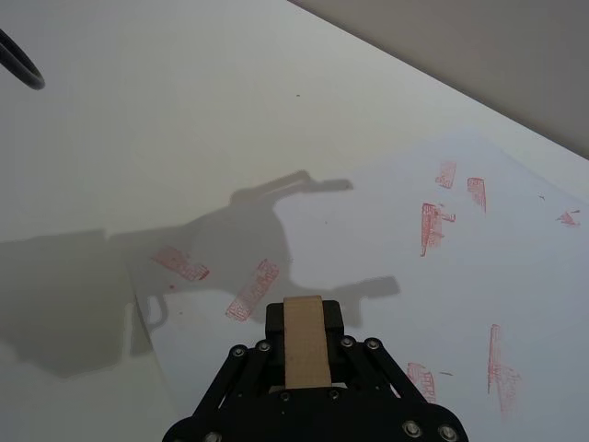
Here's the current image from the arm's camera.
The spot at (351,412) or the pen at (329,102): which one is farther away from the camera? can't see any pen
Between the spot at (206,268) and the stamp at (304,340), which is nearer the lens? the stamp at (304,340)
